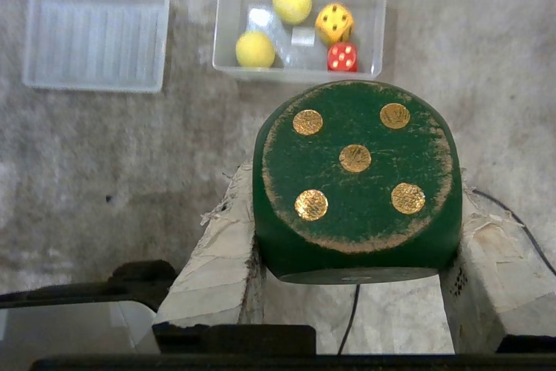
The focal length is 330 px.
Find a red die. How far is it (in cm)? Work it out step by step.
Position in the image: (343, 53)
Edges: (327, 57), (357, 57)
Size in the image = 357 - 327 = 30 px
Physical size ≈ 4.7 cm
Depth = focal length × physical size / size in the image = 330 × 4.7 / 30 = 51.7 cm
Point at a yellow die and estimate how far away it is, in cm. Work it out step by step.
Position in the image: (333, 24)
Edges: (316, 28), (352, 18)
Size in the image = √((352 - 316)² + (28 - 18)²) = 37 px
Physical size ≈ 6.0 cm
Depth = focal length × physical size / size in the image = 330 × 6.0 / 37 = 53.5 cm
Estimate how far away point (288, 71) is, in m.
0.52
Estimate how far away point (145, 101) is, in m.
0.60
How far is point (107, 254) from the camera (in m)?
0.60
